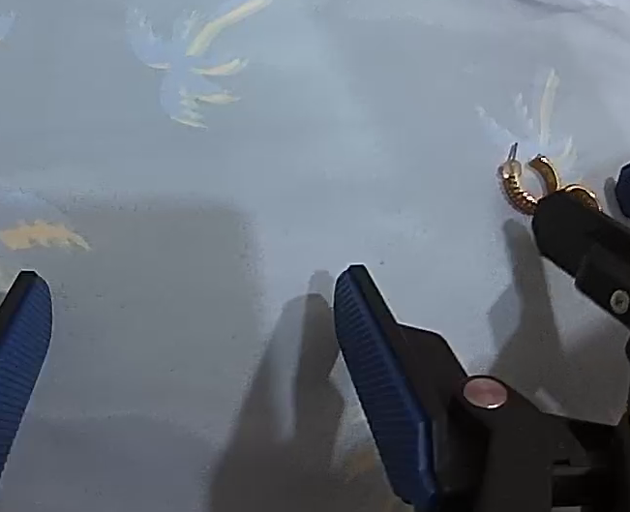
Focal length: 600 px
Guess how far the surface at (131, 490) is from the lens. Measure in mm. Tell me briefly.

The surface at (131, 490) lies at roughly 113 mm from the camera.

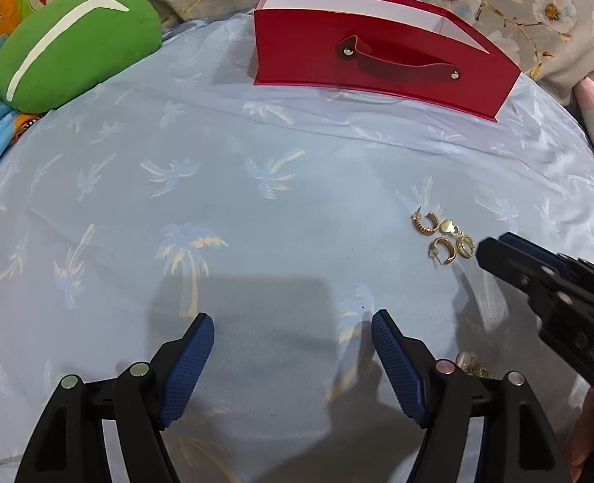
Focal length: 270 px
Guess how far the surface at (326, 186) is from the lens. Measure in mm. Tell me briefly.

The surface at (326, 186) lies at roughly 173 mm from the camera.

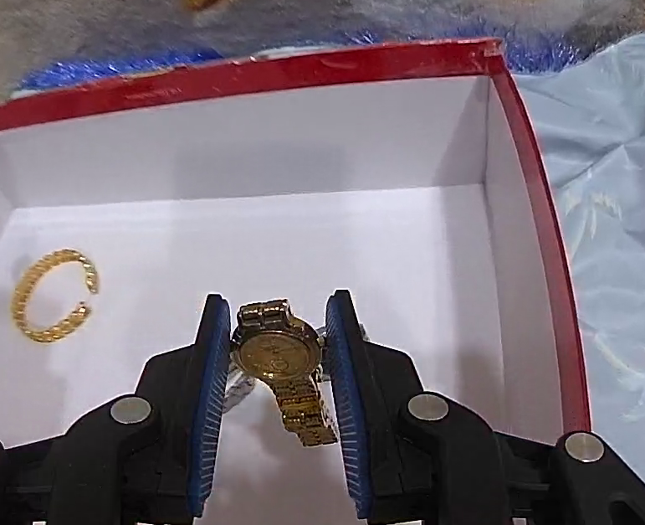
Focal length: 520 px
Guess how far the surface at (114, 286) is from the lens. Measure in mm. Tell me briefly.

The surface at (114, 286) lies at roughly 273 mm from the camera.

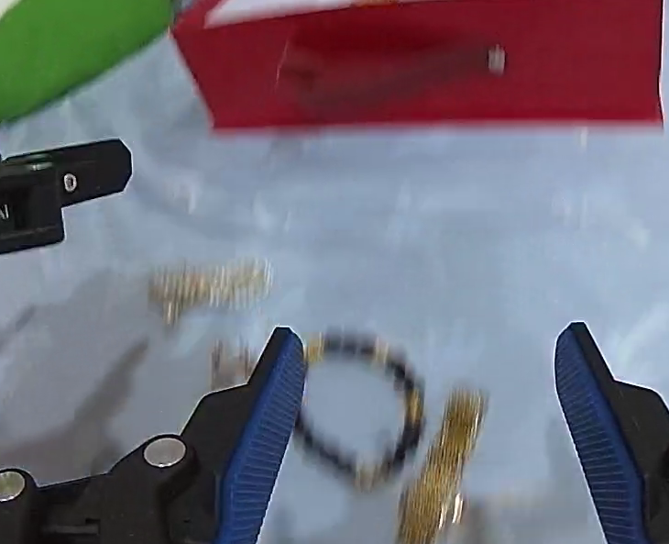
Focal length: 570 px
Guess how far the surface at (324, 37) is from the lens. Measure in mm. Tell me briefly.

The surface at (324, 37) lies at roughly 327 mm from the camera.

